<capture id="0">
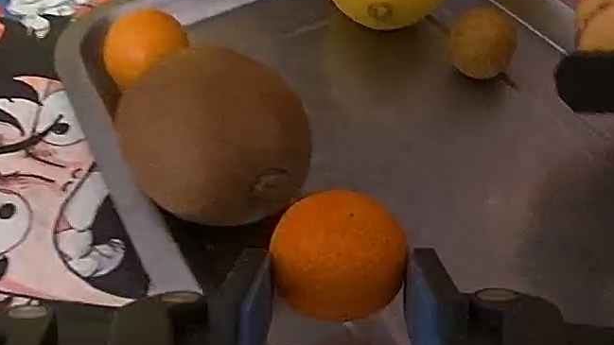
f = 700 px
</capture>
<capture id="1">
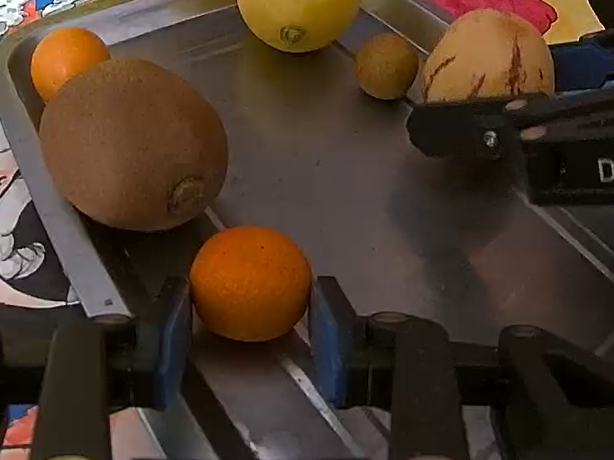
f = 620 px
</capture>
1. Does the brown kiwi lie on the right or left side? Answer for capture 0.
left
